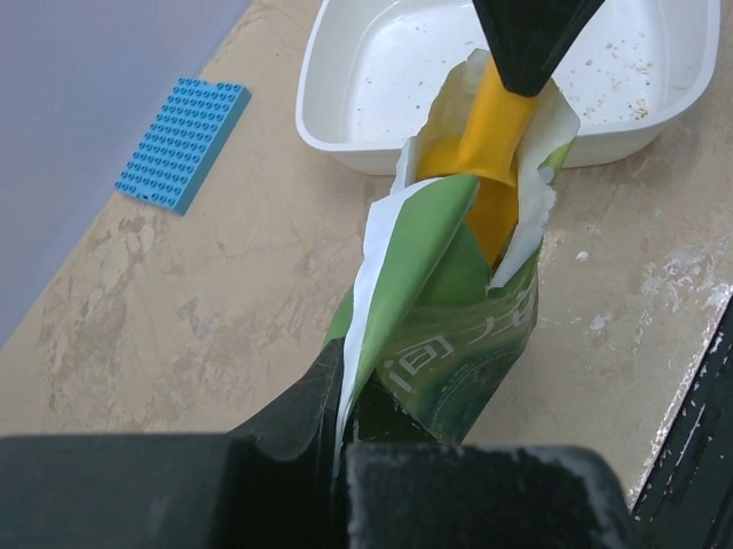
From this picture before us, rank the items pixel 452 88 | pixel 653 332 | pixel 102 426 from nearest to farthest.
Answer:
pixel 452 88 < pixel 653 332 < pixel 102 426

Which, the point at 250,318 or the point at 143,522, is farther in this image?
the point at 250,318

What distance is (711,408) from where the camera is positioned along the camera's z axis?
12.25 inches

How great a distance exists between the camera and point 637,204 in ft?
1.251

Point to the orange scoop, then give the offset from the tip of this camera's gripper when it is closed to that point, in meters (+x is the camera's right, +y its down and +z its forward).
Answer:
(489, 143), offset (0.050, -0.073, 0.014)

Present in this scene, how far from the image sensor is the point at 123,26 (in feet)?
1.939

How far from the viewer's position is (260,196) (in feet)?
1.745

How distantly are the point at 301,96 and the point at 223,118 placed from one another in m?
0.177

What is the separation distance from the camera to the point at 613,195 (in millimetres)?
392

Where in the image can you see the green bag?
(458, 332)

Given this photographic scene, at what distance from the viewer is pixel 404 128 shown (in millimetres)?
490

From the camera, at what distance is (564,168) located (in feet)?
1.362

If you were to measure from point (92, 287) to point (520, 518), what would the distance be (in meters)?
0.664

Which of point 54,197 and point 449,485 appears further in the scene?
point 54,197

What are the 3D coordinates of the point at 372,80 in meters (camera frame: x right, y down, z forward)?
(-0.001, -0.237, 0.532)

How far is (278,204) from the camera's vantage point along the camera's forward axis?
51.8cm

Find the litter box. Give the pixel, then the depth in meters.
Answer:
(355,146), 0.404 meters

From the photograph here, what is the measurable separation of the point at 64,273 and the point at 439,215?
666 mm

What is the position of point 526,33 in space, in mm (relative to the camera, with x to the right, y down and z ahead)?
(47, -75, 136)

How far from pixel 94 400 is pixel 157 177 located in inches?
11.21
